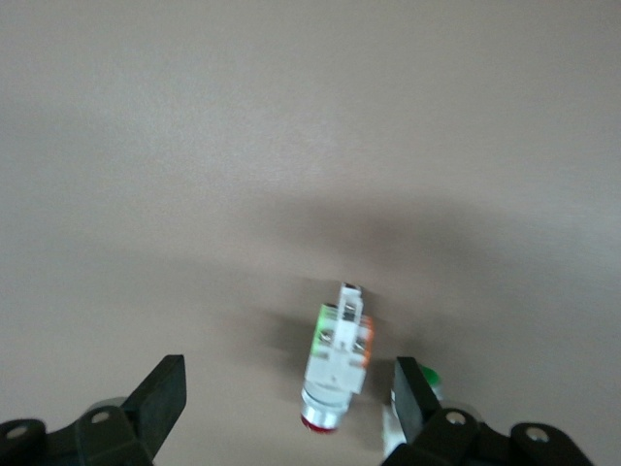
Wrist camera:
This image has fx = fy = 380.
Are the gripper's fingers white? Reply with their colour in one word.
Black
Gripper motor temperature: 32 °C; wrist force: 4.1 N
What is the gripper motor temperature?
The gripper motor temperature is 32 °C.
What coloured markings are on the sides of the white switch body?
It has green along one side and orange along the other.
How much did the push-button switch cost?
Can't tell from the photo.
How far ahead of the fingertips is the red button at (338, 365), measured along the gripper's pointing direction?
Estimated 3.6 centimeters.
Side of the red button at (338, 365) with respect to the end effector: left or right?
Looks like right.
